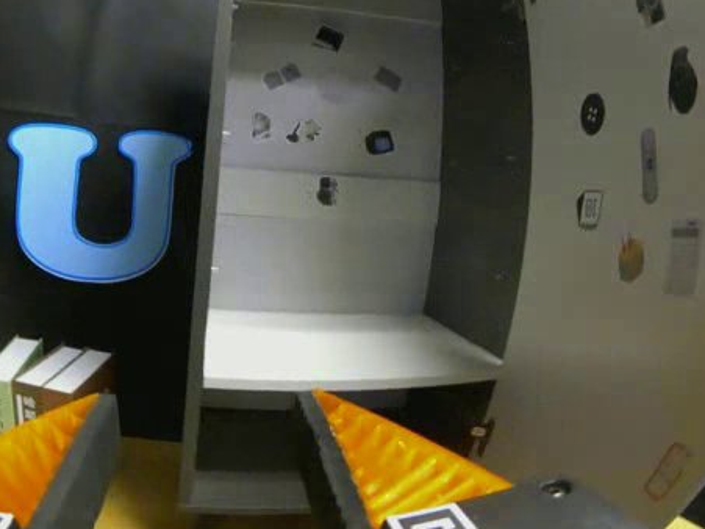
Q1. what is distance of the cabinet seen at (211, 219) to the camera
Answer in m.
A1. 0.439 meters

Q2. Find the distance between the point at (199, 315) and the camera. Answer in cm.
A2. 45.4 centimeters

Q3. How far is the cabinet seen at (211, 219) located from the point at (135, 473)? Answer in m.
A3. 0.532 meters

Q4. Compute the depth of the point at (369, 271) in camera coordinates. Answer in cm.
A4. 81.1 centimeters

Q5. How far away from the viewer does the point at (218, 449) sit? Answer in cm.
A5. 64.3 centimeters

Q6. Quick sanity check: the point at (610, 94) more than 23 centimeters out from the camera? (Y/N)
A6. Y

